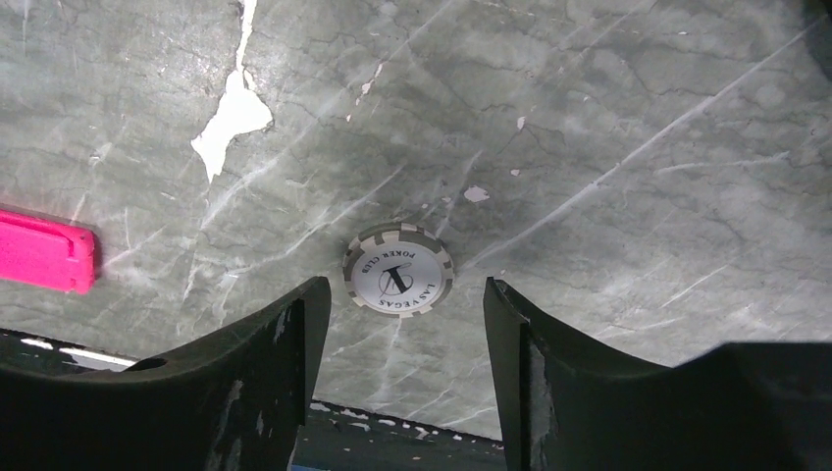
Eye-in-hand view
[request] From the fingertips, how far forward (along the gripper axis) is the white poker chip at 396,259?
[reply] 0.010 m from the fingertips.
